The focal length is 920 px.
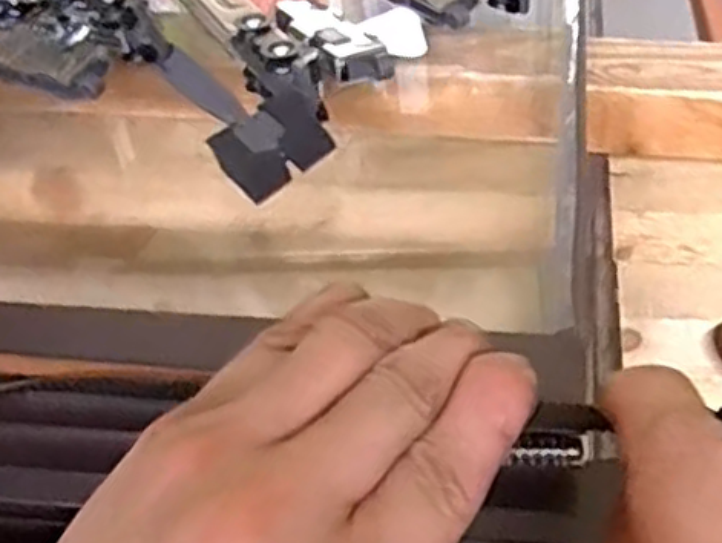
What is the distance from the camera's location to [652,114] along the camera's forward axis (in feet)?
1.366

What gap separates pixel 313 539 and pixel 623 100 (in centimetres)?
29.5

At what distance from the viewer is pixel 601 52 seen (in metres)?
0.436

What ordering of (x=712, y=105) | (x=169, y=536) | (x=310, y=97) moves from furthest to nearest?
(x=712, y=105) → (x=310, y=97) → (x=169, y=536)

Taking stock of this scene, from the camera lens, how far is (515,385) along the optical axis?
0.221 metres

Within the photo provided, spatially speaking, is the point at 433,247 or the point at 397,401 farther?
the point at 433,247

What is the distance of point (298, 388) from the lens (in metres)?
0.213

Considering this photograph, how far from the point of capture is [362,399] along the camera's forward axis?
21.2cm

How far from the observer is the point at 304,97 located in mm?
359

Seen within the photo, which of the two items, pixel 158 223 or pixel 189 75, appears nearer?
pixel 189 75

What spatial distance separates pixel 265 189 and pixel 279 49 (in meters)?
0.063

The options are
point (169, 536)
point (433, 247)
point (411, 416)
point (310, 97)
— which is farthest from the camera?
point (433, 247)

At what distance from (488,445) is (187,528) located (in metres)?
0.069

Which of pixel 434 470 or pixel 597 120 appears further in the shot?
pixel 597 120

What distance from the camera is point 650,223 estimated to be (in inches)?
18.39

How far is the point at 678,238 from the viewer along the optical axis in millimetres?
470

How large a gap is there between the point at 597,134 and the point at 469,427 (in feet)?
0.827

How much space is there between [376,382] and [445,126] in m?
0.269

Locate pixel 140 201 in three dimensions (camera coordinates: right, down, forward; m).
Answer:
(-0.124, -0.040, 0.529)

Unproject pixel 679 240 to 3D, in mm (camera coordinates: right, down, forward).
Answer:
(168, -16, 471)

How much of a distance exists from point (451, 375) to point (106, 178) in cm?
35.3

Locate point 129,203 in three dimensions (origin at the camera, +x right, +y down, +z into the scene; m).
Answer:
(-0.129, -0.039, 0.529)

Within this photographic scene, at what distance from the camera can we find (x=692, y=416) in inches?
7.51
